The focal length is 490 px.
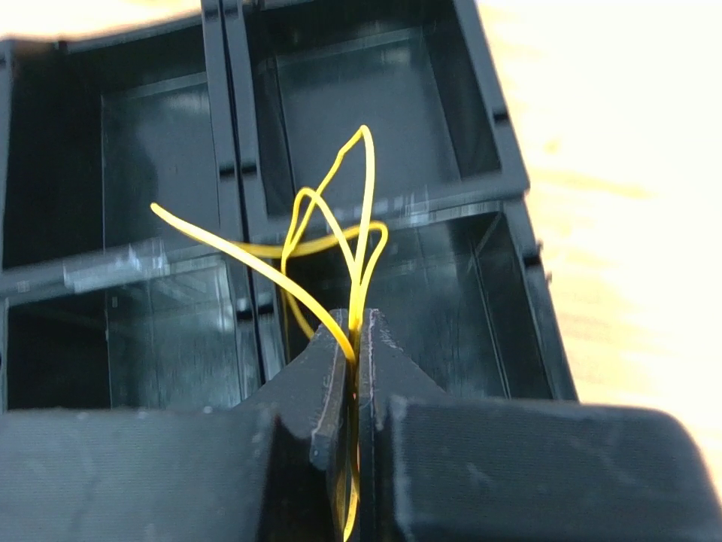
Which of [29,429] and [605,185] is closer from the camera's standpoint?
[29,429]

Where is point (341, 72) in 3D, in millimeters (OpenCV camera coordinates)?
(-13, -128, 312)

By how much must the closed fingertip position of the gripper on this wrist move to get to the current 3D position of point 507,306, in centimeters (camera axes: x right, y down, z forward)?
(7.3, 0.0, 8.3)

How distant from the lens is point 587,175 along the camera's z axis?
28.8 cm

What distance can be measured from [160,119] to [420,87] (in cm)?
17.0

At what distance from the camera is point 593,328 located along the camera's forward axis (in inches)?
10.56

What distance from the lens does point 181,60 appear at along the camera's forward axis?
1.012 feet

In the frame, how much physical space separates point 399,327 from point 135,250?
0.141m

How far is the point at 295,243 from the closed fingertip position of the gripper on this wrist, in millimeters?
69

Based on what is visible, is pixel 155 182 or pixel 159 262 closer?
pixel 159 262

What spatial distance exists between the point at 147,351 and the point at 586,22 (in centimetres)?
34.2

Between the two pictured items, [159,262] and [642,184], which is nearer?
[159,262]

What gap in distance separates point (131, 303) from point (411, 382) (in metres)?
0.245

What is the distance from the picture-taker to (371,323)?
0.432 feet

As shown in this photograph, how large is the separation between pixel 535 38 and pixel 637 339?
19.6 cm

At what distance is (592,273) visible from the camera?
27.5 cm

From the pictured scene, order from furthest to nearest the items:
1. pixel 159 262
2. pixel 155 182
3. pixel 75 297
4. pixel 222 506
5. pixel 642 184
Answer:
pixel 155 182
pixel 642 184
pixel 75 297
pixel 159 262
pixel 222 506

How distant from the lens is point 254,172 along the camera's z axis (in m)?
0.220

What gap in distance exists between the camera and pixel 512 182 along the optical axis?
8.17 inches

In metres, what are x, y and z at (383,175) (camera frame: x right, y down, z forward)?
(0.013, -0.057, 0.293)

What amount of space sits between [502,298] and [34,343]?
0.227 metres

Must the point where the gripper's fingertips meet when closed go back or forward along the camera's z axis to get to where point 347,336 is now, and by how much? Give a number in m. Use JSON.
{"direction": "back", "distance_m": 0.028}

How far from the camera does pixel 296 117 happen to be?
307mm

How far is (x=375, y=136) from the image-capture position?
300 millimetres

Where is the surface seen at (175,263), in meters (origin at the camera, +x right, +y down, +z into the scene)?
(-0.081, -0.003, 0.210)

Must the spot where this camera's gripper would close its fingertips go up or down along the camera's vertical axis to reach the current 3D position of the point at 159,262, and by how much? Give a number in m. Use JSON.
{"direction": "up", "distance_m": 0.020}

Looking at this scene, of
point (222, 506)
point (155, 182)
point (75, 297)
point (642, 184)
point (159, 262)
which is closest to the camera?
point (222, 506)
